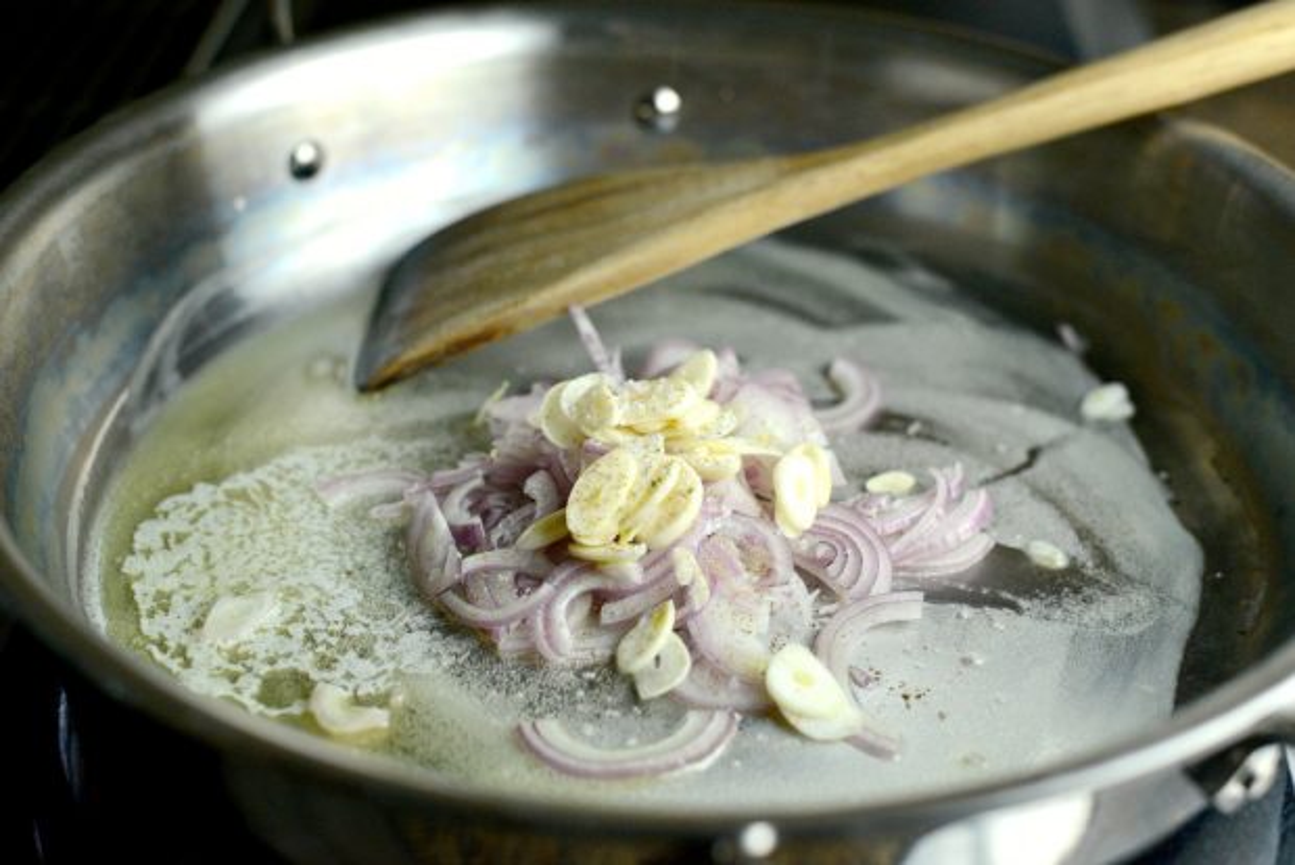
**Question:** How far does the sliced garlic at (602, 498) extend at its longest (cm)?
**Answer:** 1.9

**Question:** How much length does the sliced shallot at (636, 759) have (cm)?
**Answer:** 3.4

